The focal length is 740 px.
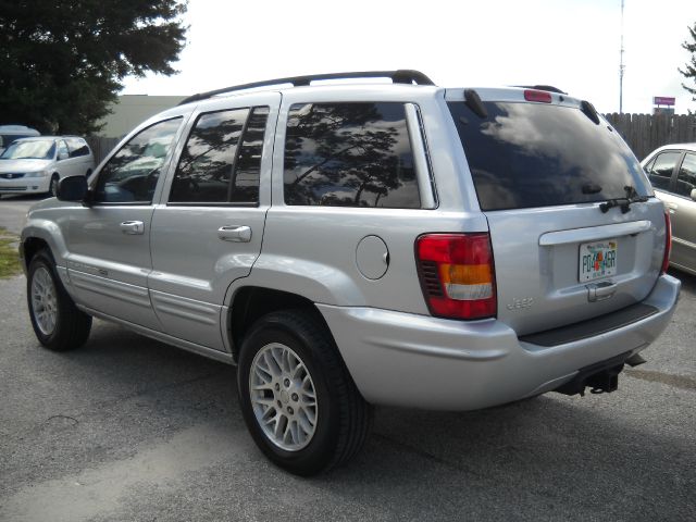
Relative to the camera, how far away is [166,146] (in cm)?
440

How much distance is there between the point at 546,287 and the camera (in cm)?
311

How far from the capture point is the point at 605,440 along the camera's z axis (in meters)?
3.85

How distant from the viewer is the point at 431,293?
2.96m

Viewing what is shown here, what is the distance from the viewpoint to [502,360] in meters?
2.91

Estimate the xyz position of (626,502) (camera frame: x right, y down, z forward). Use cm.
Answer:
(120, 104, 318)

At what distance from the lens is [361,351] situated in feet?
10.3

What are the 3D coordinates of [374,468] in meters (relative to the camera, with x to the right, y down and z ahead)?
(0.13, 0.99, 3.55)

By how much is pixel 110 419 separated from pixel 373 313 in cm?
197

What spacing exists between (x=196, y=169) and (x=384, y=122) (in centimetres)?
135

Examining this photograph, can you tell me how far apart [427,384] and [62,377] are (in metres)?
3.00

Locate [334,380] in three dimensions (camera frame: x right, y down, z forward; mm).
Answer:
(-60, 522, 3238)

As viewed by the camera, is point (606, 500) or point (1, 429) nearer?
point (606, 500)

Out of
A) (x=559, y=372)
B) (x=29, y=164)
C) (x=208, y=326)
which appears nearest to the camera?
(x=559, y=372)

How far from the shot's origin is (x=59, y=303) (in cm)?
540

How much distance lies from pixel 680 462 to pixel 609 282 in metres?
0.97

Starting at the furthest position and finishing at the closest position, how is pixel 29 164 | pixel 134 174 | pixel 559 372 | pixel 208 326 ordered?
pixel 29 164 → pixel 134 174 → pixel 208 326 → pixel 559 372

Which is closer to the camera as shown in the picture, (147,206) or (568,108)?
(568,108)

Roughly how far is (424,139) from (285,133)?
2.80 feet

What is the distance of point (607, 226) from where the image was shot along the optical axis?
135 inches

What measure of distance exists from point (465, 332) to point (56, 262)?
356 centimetres

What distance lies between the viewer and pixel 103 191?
16.1 feet

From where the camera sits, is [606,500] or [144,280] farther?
[144,280]
